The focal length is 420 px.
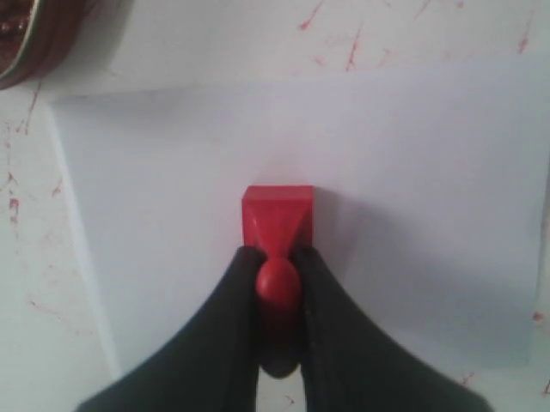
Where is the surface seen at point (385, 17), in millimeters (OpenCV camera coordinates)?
(27, -42, 105)

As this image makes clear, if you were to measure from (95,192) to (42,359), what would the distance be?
0.062m

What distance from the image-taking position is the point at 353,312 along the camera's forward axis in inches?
3.36

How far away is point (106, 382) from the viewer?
14.1cm

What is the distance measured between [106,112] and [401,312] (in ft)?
0.337

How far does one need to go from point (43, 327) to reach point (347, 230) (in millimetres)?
100

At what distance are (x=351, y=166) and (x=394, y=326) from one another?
5.3 cm

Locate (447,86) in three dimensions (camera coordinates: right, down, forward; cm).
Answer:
(4.4, -2.6, 10.9)

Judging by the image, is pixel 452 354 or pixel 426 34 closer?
pixel 426 34

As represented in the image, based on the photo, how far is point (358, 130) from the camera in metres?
0.113

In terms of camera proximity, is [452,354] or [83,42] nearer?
[83,42]

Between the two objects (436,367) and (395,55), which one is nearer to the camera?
(395,55)

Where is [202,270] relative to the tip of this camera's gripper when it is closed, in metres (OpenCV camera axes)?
(-0.023, -0.009, 0.007)

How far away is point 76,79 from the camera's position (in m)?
0.112

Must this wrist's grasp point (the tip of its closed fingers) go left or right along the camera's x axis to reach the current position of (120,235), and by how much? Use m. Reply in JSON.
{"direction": "left", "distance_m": 0.047}

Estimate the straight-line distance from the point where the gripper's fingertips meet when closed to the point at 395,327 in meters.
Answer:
0.038

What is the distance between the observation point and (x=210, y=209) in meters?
0.121

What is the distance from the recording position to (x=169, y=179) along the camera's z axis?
11.9 cm

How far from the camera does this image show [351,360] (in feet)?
0.226

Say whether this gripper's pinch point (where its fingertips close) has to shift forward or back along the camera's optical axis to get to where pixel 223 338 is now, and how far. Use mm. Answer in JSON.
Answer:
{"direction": "back", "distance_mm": 43}

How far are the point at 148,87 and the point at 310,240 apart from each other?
0.195 ft

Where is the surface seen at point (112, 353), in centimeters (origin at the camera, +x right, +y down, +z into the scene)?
(-5.2, 5.3, 13.7)

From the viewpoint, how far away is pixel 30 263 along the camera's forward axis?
0.129 meters

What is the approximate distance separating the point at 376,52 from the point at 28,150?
0.319ft

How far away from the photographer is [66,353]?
0.452ft
